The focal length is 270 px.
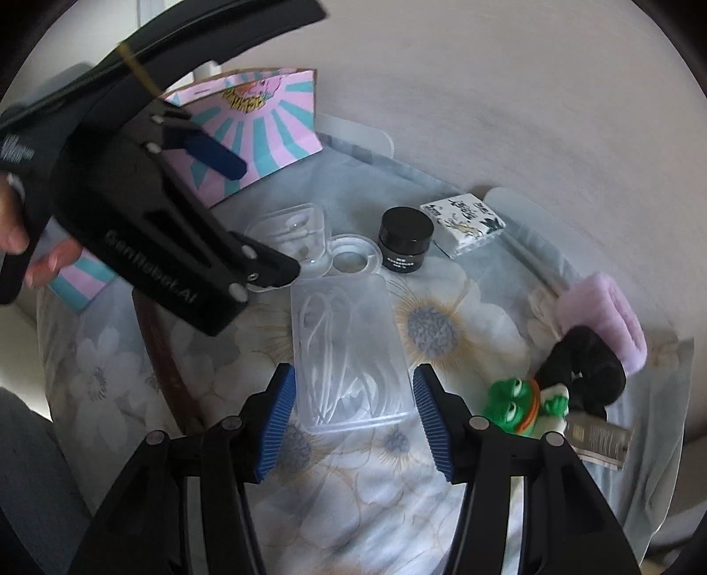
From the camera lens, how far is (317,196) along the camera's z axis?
238 mm

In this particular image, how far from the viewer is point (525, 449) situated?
2.52 inches

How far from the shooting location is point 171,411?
12.4cm

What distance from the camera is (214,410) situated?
13.0 centimetres

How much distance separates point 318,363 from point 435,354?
0.070 m

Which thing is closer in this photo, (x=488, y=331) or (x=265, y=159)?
(x=488, y=331)

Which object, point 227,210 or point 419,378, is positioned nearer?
point 419,378

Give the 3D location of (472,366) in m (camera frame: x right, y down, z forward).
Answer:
(0.073, 0.041, 0.156)

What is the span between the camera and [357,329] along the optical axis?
15.2cm

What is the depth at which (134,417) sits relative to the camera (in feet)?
0.395

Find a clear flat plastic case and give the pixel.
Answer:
(349, 350)

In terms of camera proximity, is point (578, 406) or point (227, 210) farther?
point (227, 210)

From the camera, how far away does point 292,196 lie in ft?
0.775

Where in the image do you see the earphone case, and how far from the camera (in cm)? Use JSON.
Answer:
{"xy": [292, 239], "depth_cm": 18.1}

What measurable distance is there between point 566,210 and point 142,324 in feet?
1.146

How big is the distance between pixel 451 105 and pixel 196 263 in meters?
0.237

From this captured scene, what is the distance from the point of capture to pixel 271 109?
0.203m

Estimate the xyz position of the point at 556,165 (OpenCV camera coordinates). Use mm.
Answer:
(167, -112, 159)

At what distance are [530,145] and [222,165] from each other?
0.776 feet
